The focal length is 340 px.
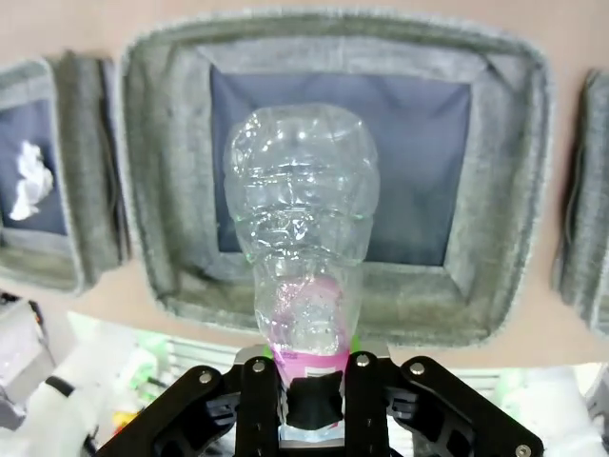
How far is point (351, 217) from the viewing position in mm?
115

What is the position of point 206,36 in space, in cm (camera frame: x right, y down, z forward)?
(-6.7, -14.0, 20.7)

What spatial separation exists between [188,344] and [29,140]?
0.41m

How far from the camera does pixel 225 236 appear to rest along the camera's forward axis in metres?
0.31

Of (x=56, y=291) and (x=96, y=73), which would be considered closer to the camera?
(x=96, y=73)

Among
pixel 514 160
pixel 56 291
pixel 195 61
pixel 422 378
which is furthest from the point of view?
pixel 56 291

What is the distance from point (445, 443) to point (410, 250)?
217mm

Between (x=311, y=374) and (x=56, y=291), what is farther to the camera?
(x=56, y=291)

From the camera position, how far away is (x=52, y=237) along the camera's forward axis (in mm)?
350

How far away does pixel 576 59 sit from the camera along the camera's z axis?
0.20 meters

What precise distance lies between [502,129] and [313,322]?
0.22 meters

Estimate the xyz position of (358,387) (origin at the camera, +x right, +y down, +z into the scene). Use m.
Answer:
(0.016, 0.044, 0.094)

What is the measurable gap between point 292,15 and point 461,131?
0.16m

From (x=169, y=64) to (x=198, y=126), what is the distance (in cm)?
5.9

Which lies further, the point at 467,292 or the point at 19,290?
the point at 19,290

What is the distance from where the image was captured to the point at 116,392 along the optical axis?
19.53 inches

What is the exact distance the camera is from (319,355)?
0.345ft

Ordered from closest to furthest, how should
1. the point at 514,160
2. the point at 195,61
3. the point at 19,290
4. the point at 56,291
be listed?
1. the point at 514,160
2. the point at 195,61
3. the point at 56,291
4. the point at 19,290

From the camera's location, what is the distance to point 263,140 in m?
0.11

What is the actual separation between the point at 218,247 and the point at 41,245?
10.23 inches

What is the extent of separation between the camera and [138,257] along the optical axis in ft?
0.80

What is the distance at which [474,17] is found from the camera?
21.3 cm

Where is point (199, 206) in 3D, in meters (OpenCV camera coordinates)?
(-0.091, -0.028, 0.298)
